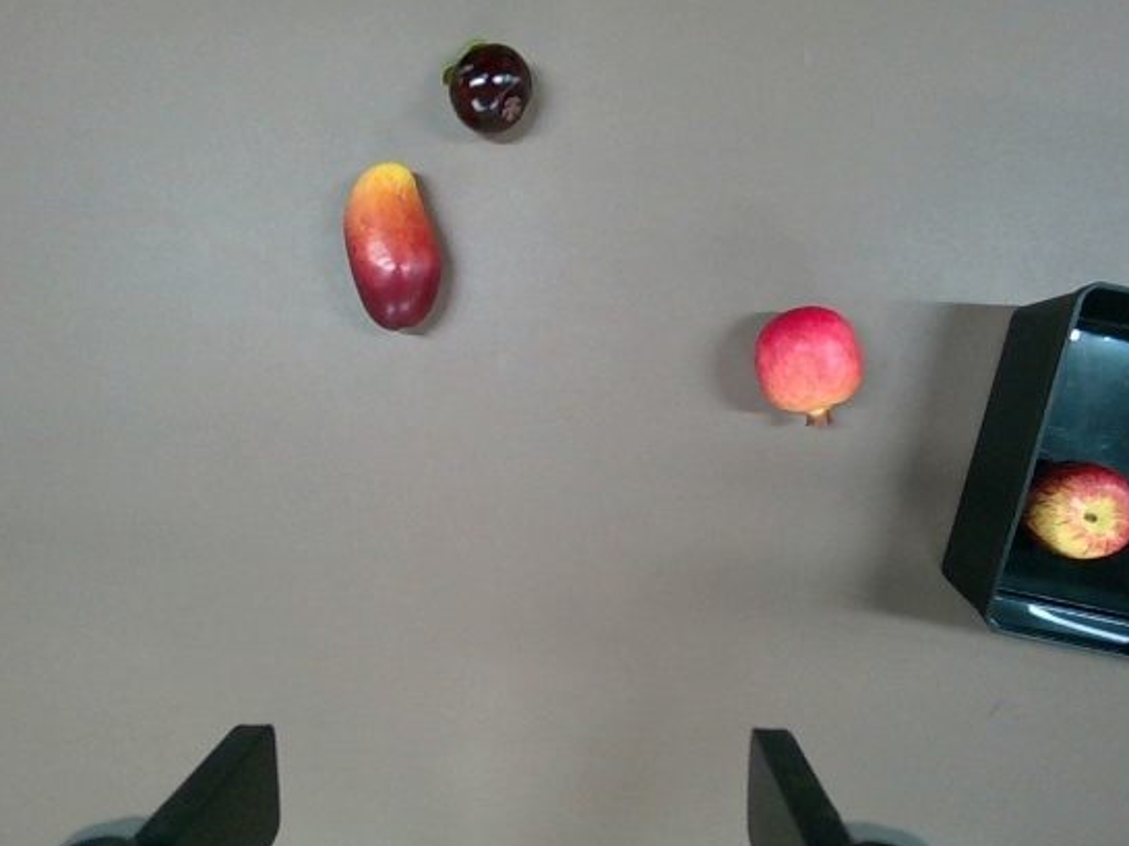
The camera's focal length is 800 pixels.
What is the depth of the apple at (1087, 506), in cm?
56.4
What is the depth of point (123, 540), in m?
0.69
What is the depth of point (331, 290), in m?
0.64
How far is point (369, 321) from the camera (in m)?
0.64
